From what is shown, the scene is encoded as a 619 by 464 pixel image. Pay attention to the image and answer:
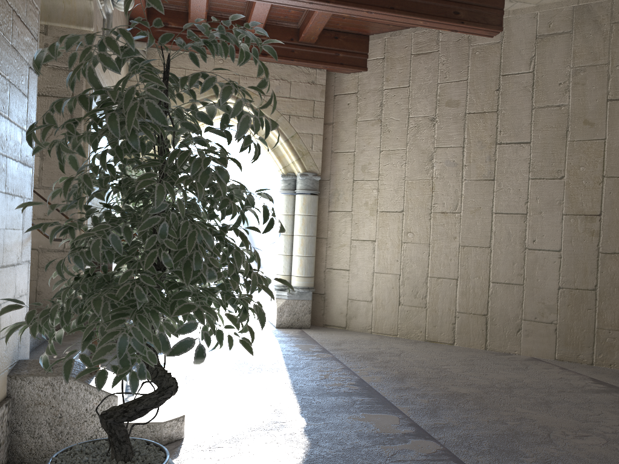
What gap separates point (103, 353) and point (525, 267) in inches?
181

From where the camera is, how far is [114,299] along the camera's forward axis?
130cm

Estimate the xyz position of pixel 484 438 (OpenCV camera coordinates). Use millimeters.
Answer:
(912, 946, 2790)

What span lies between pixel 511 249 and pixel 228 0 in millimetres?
3708

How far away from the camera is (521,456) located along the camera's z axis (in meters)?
2.57

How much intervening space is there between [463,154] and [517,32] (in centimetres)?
124

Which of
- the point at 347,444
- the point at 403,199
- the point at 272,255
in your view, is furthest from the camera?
the point at 272,255

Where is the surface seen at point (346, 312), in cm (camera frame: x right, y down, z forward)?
(43, 63, 613)

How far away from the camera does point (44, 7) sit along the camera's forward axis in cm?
349

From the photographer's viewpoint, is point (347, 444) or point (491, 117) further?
point (491, 117)

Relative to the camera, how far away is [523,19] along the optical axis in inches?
203

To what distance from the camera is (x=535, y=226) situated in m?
5.09

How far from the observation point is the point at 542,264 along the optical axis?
5050mm

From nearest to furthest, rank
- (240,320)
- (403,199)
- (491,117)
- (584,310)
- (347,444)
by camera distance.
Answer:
1. (240,320)
2. (347,444)
3. (584,310)
4. (491,117)
5. (403,199)

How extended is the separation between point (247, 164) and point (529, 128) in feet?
13.1

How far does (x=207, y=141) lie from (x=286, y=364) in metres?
2.80

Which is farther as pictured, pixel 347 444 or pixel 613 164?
pixel 613 164

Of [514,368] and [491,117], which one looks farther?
[491,117]

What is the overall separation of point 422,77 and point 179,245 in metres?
4.93

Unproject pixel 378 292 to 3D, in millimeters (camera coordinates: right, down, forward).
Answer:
(760, 396, 5930)

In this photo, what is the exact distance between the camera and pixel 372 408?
3212 millimetres

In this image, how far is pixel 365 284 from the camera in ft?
19.7

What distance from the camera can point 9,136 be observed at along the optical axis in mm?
2003
